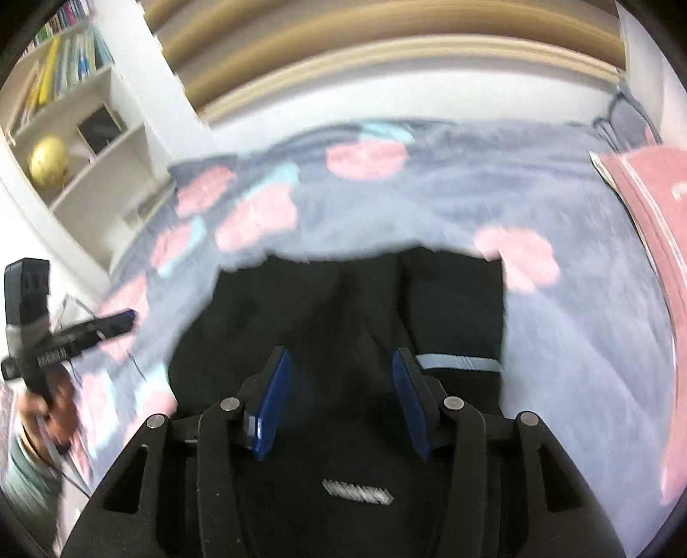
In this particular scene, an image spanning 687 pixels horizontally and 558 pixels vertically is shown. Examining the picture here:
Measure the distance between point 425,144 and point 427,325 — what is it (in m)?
0.498

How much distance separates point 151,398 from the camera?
401 mm

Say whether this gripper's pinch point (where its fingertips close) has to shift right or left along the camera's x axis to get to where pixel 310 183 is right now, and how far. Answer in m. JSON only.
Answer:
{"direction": "left", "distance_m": 0.084}

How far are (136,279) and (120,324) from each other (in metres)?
0.667

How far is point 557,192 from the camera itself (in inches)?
15.32

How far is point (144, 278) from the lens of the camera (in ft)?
2.163

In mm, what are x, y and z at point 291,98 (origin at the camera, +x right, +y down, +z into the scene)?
(-157, -563, 643)

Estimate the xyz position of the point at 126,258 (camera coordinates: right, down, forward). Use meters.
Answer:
(-0.830, -0.100, 0.754)

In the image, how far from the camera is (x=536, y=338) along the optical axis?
27.9 cm

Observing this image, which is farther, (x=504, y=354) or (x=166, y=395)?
(x=166, y=395)

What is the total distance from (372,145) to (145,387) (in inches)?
31.71

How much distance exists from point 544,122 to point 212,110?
1024mm

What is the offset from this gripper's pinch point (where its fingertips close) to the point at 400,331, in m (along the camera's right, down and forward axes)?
(0.064, 0.017, 0.168)

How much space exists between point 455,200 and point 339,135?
16.62 inches

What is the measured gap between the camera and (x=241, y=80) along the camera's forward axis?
1.880 ft

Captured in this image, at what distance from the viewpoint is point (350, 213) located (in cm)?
52.4

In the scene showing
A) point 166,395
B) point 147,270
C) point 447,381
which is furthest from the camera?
point 147,270

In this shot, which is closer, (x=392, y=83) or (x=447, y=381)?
(x=447, y=381)

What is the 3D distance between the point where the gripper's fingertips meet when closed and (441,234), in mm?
367

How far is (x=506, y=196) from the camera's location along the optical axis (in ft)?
1.406

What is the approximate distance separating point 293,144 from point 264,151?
132 mm

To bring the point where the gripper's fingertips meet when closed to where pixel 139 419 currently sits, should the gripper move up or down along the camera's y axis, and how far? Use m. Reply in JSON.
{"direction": "down", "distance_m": 0.247}

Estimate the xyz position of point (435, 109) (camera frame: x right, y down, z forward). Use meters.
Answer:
(0.256, -0.491, 0.592)

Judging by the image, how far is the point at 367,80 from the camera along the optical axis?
0.561 meters

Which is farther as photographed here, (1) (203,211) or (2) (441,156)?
(1) (203,211)

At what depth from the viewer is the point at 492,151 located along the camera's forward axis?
493 millimetres

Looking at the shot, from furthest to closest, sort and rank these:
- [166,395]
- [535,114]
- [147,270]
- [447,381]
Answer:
[147,270], [535,114], [166,395], [447,381]
